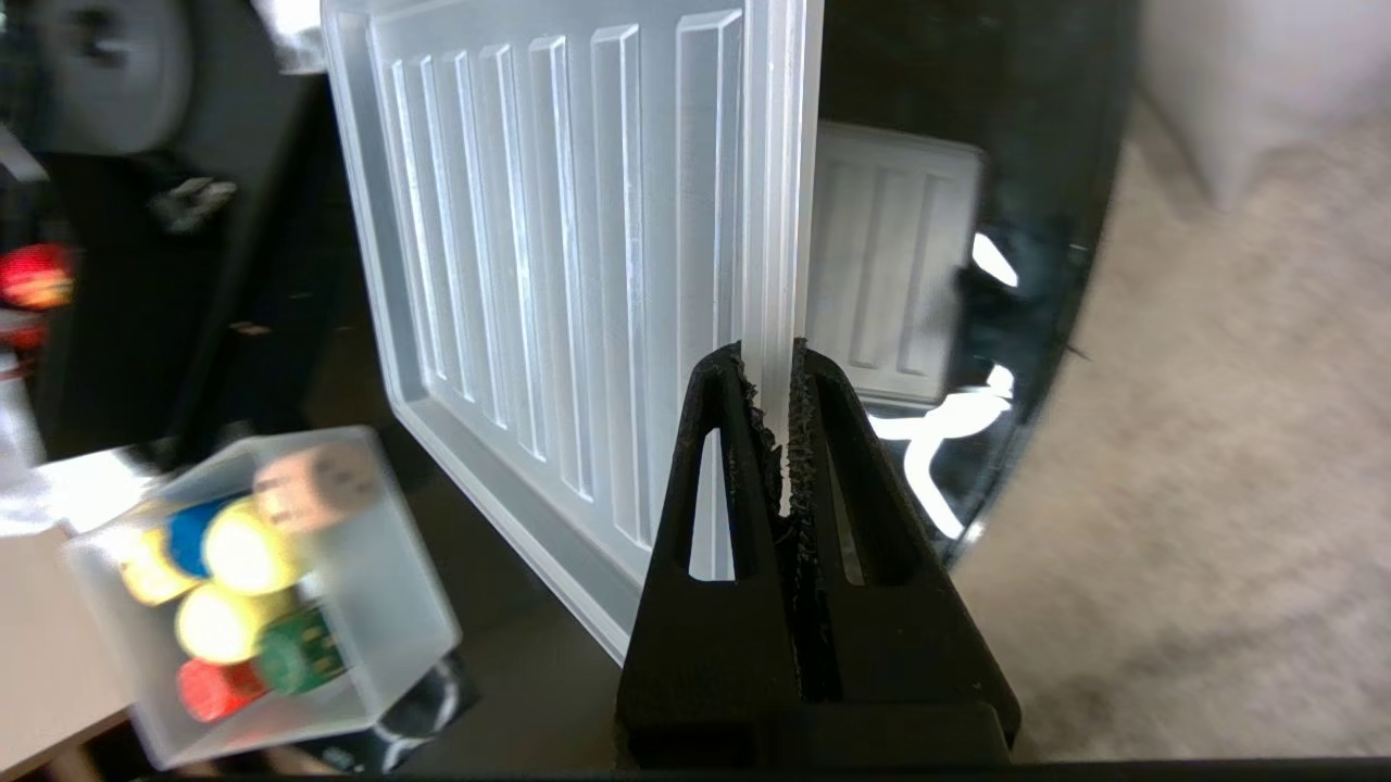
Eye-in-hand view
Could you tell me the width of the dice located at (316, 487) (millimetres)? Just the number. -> 49
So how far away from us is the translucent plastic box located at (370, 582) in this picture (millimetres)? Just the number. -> 439
